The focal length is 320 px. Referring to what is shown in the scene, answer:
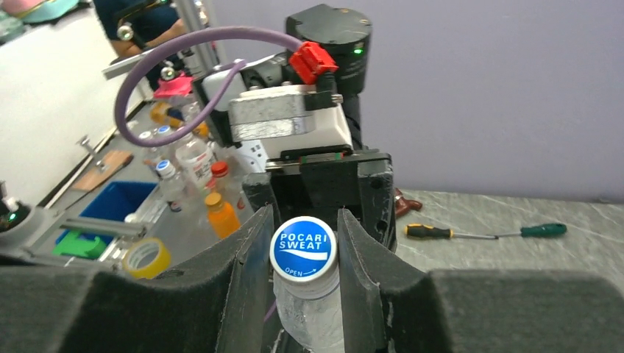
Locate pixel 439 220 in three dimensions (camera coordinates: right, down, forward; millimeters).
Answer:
(289, 107, 756)

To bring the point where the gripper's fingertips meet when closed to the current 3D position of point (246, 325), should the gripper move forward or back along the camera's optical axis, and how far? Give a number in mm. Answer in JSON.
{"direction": "back", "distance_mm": 57}

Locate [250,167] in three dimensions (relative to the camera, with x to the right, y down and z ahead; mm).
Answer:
(-119, -14, 564)

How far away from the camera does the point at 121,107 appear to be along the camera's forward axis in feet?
0.675

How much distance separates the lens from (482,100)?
2.169 ft

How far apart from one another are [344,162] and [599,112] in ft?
2.263

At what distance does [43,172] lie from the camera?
3.978 feet

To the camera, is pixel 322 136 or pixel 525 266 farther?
pixel 525 266

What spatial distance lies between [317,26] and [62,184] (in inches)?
54.27

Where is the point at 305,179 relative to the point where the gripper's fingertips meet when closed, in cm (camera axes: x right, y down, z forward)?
(-0.3, -1.6, 7.4)

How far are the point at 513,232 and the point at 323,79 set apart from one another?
0.709 m

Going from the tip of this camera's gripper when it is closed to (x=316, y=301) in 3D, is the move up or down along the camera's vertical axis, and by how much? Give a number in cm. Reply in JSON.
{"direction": "down", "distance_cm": 3.5}

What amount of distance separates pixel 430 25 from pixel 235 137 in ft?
1.813

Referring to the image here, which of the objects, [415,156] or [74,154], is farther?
[74,154]

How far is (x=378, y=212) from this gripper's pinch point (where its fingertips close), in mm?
78

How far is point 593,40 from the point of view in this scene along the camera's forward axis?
0.547 m

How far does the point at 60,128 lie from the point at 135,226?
0.873m

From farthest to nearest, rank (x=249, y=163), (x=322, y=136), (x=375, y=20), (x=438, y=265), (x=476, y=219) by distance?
(x=476, y=219), (x=438, y=265), (x=375, y=20), (x=249, y=163), (x=322, y=136)

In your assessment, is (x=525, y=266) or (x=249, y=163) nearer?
(x=249, y=163)

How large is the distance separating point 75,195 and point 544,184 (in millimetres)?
1451

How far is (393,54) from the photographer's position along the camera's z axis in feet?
2.105

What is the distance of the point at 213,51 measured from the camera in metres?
0.726

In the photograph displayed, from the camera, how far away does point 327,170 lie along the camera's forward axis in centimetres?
21.5

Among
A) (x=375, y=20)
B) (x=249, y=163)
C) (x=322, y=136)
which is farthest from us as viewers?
(x=375, y=20)

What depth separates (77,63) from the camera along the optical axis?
1.418m

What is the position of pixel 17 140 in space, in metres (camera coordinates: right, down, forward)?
(-1.088, -0.126, 1.144)

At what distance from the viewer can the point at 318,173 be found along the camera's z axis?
218 millimetres
